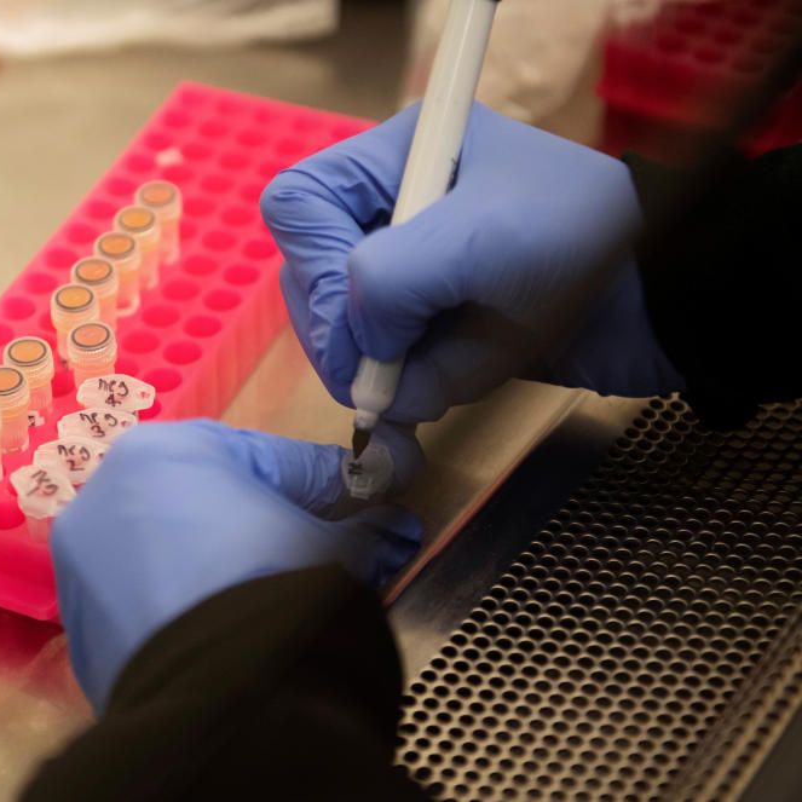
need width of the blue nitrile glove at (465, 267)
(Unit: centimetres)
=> 9.9 centimetres.
